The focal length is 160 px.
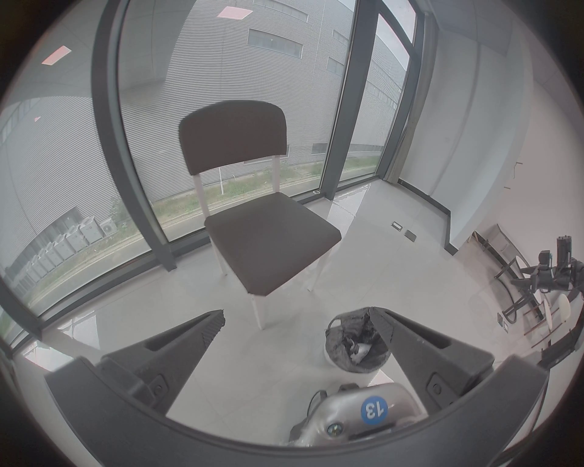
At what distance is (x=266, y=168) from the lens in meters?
1.06

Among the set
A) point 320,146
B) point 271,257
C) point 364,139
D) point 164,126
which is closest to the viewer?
point 271,257

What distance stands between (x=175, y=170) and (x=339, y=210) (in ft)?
4.39

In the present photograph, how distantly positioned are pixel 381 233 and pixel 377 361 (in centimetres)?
112.9

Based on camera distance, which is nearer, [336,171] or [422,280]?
[422,280]

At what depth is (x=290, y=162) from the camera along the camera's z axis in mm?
1160

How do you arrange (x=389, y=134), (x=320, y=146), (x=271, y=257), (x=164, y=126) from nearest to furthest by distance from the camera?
1. (x=271, y=257)
2. (x=164, y=126)
3. (x=320, y=146)
4. (x=389, y=134)

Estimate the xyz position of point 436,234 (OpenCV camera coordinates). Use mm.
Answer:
(1740, -3, 1474)

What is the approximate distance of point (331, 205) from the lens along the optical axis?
152.3 cm

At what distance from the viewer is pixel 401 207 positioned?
177.3cm

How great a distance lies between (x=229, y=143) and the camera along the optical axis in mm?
440

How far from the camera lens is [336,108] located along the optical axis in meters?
1.07

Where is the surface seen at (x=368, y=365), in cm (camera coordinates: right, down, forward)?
(26.5, 45.4, 41.5)

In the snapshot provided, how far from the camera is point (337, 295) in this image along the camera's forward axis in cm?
84.7

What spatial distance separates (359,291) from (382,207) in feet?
3.96

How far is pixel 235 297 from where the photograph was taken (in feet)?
2.51

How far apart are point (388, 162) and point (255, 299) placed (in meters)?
2.77

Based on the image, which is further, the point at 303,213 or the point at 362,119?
the point at 362,119

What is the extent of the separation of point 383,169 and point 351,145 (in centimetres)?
119.3

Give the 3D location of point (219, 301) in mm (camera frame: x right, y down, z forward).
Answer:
(-373, 347, 733)

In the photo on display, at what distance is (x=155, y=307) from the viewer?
2.060 ft

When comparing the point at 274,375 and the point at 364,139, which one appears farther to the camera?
the point at 364,139

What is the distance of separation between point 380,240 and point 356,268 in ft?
1.47
